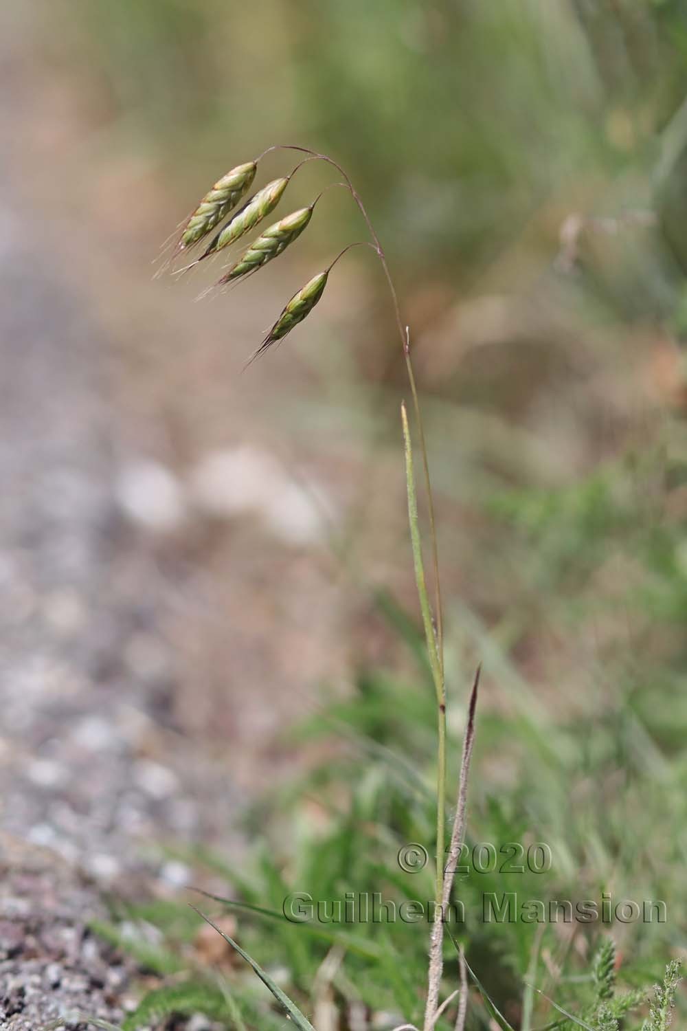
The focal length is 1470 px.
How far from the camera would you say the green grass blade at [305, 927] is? About 10.0 in from the camera.
